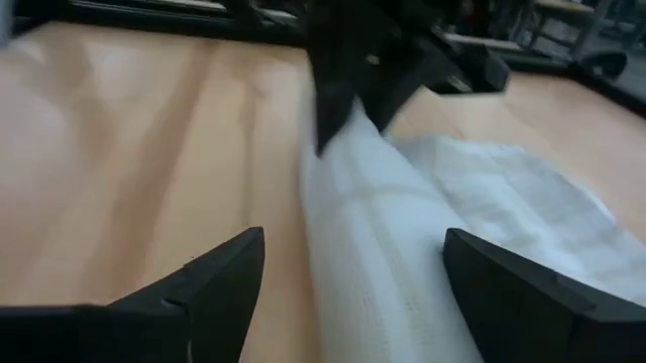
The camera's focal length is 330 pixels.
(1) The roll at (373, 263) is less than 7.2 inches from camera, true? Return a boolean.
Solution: True
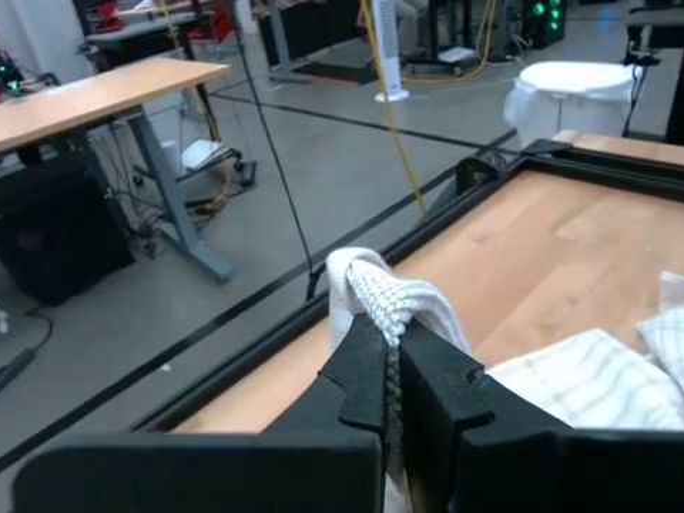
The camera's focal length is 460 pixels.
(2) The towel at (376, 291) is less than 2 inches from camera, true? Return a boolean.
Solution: False
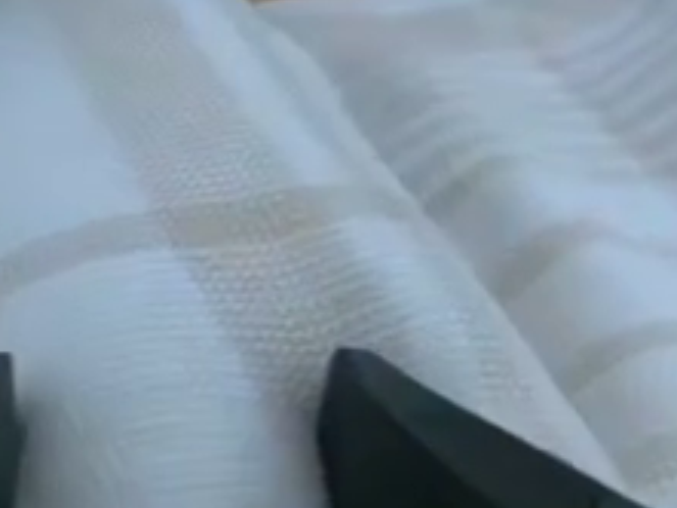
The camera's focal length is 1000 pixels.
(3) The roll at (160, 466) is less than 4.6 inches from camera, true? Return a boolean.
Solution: True
